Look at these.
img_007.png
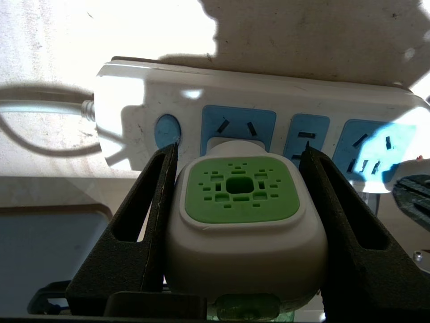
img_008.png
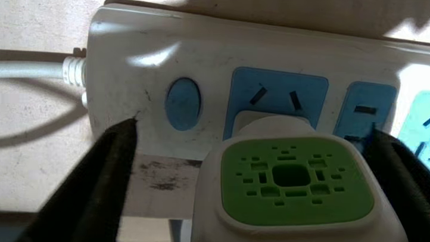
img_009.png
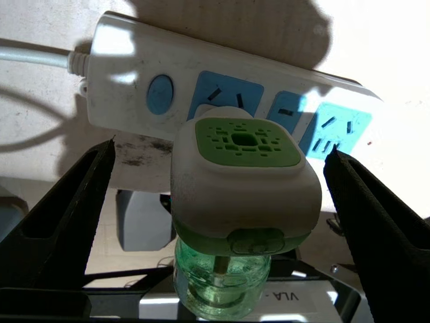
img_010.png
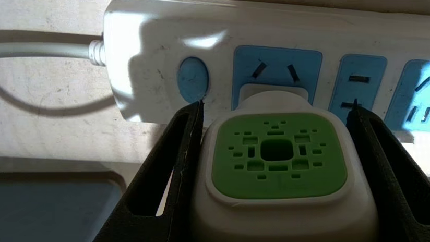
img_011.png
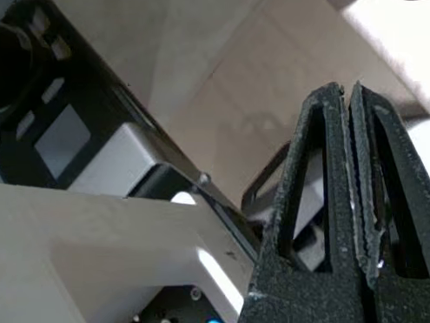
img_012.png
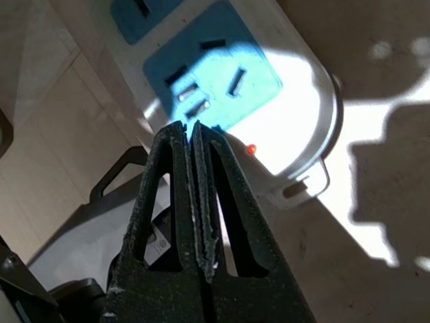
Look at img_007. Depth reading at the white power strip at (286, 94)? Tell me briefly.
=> It's about 13 centimetres away.
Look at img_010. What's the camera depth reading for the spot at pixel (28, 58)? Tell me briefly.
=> 18 centimetres, roughly.
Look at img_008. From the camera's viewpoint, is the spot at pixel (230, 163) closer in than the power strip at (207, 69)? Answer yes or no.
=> yes
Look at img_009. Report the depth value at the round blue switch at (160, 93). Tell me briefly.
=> About 15 centimetres.
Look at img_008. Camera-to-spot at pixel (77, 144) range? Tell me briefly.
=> 19 centimetres, roughly.
